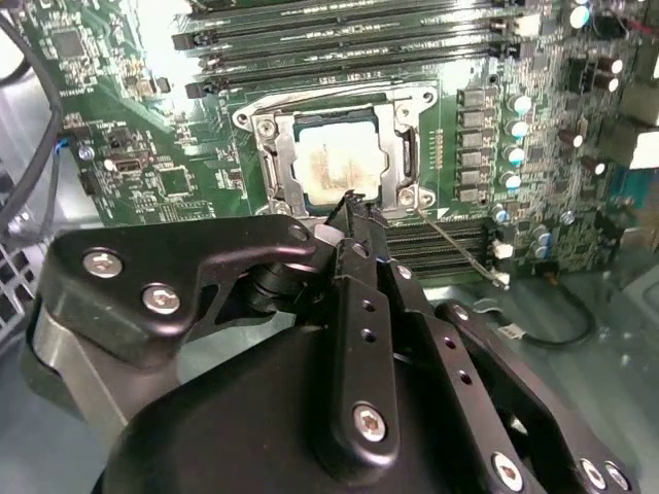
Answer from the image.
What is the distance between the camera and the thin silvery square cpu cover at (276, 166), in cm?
21.6 cm
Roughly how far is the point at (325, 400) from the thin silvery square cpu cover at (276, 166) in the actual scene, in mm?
167 mm
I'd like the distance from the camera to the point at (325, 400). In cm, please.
6.6 cm
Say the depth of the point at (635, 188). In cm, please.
21.6 cm
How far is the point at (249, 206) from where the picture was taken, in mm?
234 mm
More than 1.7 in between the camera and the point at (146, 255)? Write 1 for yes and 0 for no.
1
